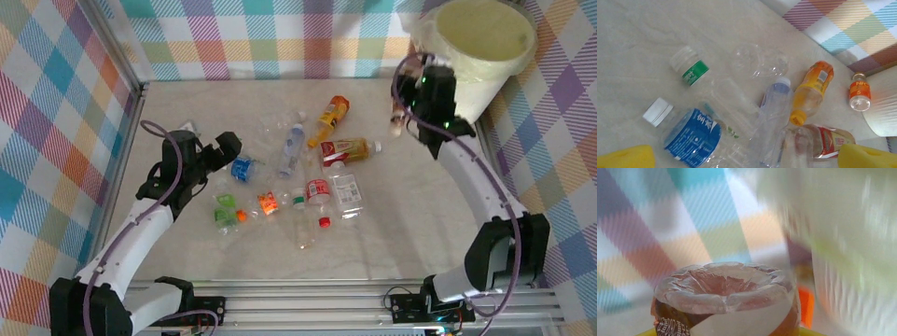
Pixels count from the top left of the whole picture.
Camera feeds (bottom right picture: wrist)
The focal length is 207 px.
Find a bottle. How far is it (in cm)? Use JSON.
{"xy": [724, 311], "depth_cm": 6.1}
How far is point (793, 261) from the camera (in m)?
0.497
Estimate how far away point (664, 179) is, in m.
0.341
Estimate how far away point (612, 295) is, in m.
0.534
